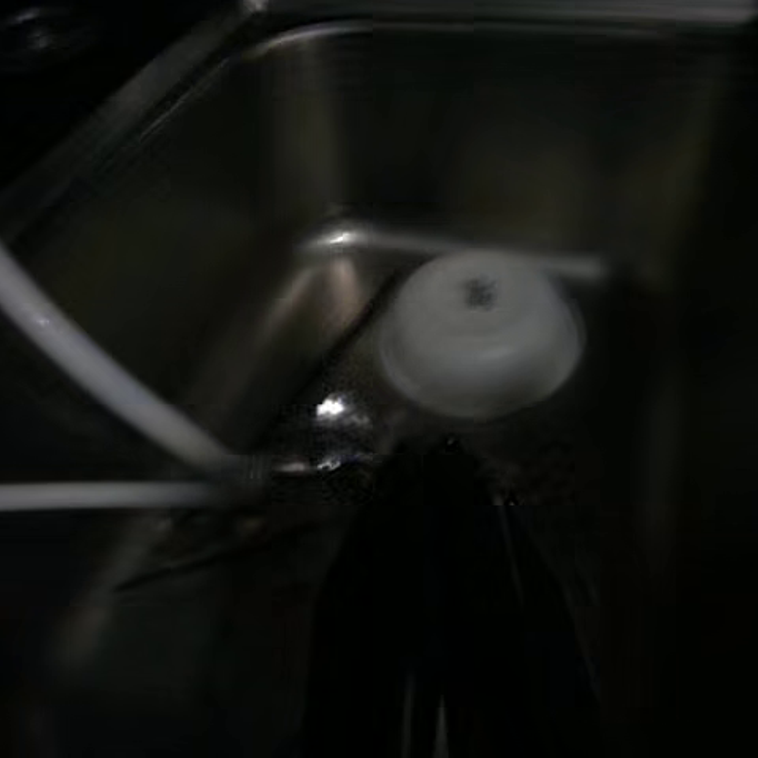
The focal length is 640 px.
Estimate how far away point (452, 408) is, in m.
0.448
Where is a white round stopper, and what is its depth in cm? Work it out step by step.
Pixel: (480, 335)
Edge pixels: (412, 402), (544, 275)
Apparent size = sqrt((544 - 412)^2 + (402 - 275)^2) = 183 px
True size: about 13.9 cm
Depth = focal length * true size / apparent size = 640 * 13.9 / 183 = 48.6 cm
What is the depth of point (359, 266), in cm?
54.2
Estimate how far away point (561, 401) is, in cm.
44.5
